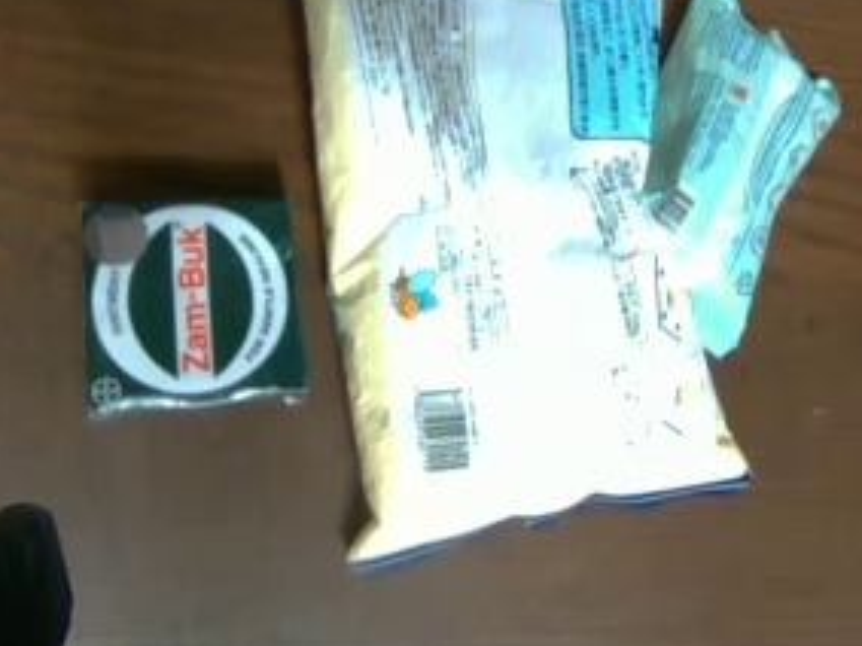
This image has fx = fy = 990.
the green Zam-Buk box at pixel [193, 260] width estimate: 2 in
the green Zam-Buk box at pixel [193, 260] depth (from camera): 12 in
